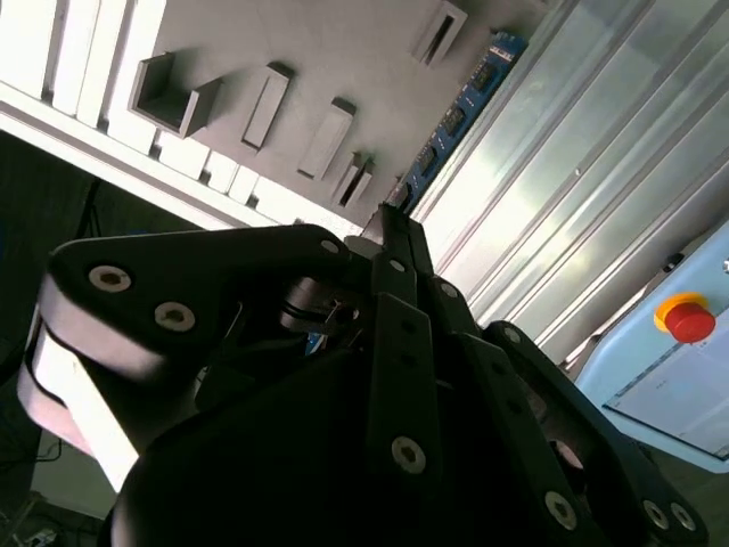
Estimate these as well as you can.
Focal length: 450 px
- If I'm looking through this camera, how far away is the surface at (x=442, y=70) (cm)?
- 29 cm.
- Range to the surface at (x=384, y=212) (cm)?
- 16 cm.
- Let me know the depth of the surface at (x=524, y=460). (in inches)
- 3 in.
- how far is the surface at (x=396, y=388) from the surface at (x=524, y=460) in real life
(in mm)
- 24 mm.
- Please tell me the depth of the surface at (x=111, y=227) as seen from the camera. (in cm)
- 129 cm.
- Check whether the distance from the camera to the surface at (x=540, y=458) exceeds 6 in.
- No.
